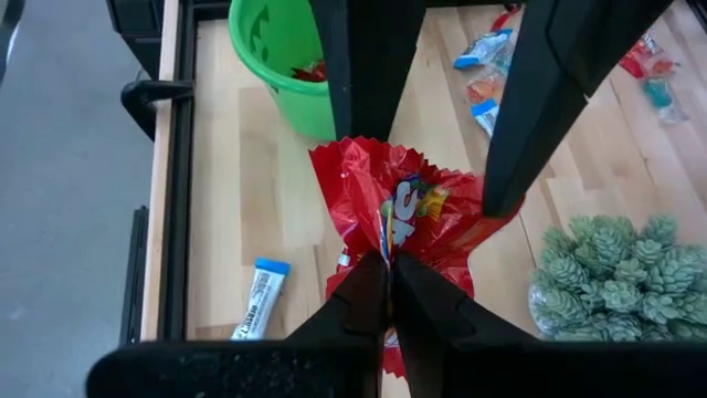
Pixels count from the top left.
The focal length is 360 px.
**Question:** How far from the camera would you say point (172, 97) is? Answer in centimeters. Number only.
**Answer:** 40.4

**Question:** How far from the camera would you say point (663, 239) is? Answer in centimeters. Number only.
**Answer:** 25.8

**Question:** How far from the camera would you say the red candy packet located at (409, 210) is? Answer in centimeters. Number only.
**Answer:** 10.3

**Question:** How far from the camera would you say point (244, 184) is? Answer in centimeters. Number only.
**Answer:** 39.4

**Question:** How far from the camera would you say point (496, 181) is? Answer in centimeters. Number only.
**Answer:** 8.4

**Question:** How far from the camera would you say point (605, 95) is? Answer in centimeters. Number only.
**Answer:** 46.6

